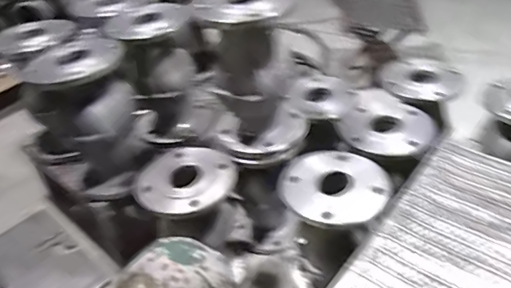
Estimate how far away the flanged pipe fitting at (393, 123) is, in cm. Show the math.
Edge pixels: (349, 110), (425, 149)
Physical size ≈ 17.2 cm
Size in the image = √((425 − 349)² + (149 − 110)²) = 85 px
Focal length ≈ 450 px
Distance from the camera = focal length × physical size ÷ size in the image = 450 × 17.2 ÷ 85 = 91.1 cm
